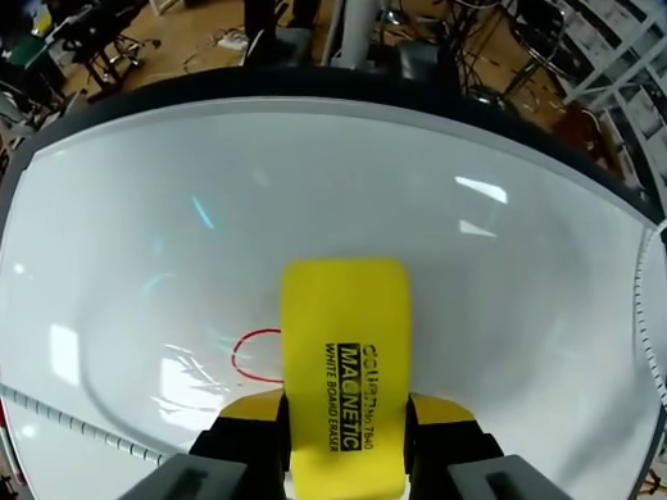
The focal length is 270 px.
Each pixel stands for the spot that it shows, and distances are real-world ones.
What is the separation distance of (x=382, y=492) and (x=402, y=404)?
0.043m

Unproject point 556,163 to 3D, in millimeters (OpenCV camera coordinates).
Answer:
(183, -80, 161)

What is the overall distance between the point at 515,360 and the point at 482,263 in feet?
0.203

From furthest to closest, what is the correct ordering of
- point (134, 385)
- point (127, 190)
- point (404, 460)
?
point (127, 190) → point (134, 385) → point (404, 460)

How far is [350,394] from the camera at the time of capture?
86 mm

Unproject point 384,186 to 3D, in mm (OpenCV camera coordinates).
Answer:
(27, -35, 144)

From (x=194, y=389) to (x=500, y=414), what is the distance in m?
0.172

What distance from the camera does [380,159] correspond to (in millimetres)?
148

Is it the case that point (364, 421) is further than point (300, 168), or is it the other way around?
point (300, 168)

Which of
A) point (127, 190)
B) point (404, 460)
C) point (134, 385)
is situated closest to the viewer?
point (404, 460)

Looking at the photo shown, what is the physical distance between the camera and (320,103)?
157mm

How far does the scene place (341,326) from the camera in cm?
9.2

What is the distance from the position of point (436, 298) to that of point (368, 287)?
0.177ft

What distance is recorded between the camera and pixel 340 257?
133mm

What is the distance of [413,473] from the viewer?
0.058 meters

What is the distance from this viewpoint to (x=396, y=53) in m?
0.767

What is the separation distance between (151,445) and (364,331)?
14.5 cm

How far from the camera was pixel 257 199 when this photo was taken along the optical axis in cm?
13.9

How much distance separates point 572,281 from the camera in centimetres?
13.6

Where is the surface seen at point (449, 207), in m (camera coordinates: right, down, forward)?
(0.065, -0.026, 0.143)

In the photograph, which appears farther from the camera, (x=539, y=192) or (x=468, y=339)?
(x=539, y=192)

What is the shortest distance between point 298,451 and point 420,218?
0.126 metres
